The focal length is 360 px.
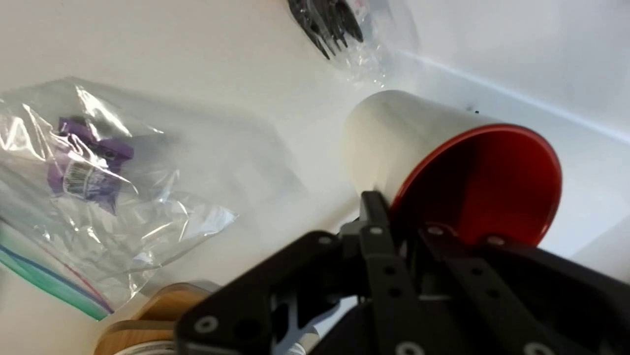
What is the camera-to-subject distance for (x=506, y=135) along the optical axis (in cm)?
17.0

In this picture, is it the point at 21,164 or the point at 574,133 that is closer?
the point at 21,164

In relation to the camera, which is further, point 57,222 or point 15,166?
point 57,222

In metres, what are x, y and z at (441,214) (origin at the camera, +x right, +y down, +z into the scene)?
(0.075, 0.021, 0.216)

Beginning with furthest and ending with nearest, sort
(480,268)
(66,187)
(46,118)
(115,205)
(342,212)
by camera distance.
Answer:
(342,212) > (115,205) > (66,187) > (46,118) > (480,268)

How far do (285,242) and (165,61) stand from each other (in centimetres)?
19.7

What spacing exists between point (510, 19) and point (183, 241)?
349 millimetres

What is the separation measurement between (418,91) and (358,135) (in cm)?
14.8

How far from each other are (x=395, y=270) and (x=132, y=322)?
0.985ft

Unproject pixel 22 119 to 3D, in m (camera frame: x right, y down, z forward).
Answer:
(-0.186, -0.038, 0.228)

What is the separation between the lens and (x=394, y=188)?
0.493 feet

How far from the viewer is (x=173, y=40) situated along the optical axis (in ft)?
0.78

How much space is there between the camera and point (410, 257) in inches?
5.36

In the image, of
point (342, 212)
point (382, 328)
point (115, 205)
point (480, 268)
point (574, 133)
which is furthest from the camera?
point (574, 133)

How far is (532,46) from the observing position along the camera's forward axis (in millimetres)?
344

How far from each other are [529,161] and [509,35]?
0.22 meters

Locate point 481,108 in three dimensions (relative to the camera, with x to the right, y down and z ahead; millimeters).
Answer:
(166, -72, 363)

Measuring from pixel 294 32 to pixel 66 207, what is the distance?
0.21 meters

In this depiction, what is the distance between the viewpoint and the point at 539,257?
0.367ft

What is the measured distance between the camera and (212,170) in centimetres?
29.2

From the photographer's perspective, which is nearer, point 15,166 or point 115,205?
point 15,166

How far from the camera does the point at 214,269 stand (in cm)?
34.3

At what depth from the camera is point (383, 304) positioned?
0.08m
